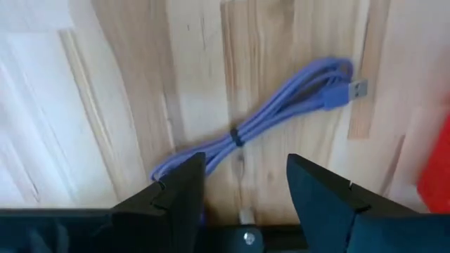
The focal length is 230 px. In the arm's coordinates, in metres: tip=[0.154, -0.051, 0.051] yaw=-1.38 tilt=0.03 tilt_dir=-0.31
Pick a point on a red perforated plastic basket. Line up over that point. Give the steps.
Red perforated plastic basket: at (433, 185)
Where the gripper would land: (239, 128)
Offset right in the picture ≈ 0.150 m
Offset up in the picture ≈ -0.045 m
Picture right, in the arm's axes = (cos(yaw), sin(yaw)) = (cos(-1.38), sin(-1.38)) = (0.190, -0.982)
Picture up, in the arm's axes = (-sin(yaw), cos(yaw)) = (0.982, 0.190)
Move = offset right × picture right + offset up × picture up = 0.150 × (0.190, -0.982) + (-0.045) × (0.982, 0.190) = (-0.016, -0.156) m
Goal = tip + move = (0.154, -0.051) + (-0.016, -0.156) = (0.138, -0.207) m
Length of the move = √((-0.016)² + (-0.156)²) = 0.157 m
Lined up already (within 0.02 m)? 0.157 ≥ 0.02, so no
